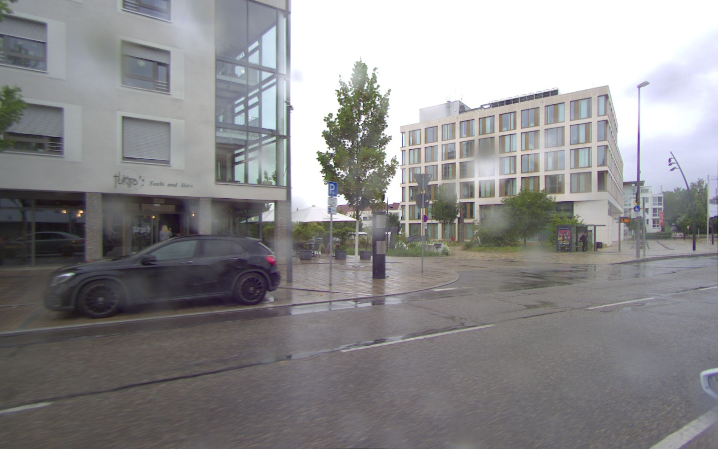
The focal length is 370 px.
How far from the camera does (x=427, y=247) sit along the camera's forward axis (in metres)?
31.7

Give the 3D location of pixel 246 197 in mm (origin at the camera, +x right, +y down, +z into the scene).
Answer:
(-5873, -1459, 18723)

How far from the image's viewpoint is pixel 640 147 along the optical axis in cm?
2329

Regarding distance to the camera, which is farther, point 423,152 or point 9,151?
point 423,152

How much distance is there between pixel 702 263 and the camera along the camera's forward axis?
1835cm

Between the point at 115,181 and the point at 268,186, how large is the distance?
6.33 meters

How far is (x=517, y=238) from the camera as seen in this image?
4197 cm

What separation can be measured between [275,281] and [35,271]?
9.75 meters

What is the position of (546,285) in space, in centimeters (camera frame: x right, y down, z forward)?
(552, 167, 1099)

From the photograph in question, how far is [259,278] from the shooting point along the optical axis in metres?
8.14

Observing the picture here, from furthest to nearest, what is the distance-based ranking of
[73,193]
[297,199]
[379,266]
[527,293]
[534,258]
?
1. [534,258]
2. [73,193]
3. [379,266]
4. [297,199]
5. [527,293]

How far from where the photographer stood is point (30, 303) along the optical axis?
25.2ft

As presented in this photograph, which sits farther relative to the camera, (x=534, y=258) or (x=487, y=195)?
(x=487, y=195)

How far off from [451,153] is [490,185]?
28.2ft

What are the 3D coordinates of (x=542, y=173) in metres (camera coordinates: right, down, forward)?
(26.42, -7.57, 53.93)

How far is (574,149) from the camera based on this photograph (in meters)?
51.5

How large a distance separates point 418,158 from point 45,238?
54.9 metres

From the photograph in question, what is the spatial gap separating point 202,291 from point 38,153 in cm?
1134

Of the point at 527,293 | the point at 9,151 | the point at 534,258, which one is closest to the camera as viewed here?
the point at 527,293

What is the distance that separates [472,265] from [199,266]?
1275 cm

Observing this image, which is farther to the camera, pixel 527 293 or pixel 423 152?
pixel 423 152

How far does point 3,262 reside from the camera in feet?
46.1

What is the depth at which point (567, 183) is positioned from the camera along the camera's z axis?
5215 cm
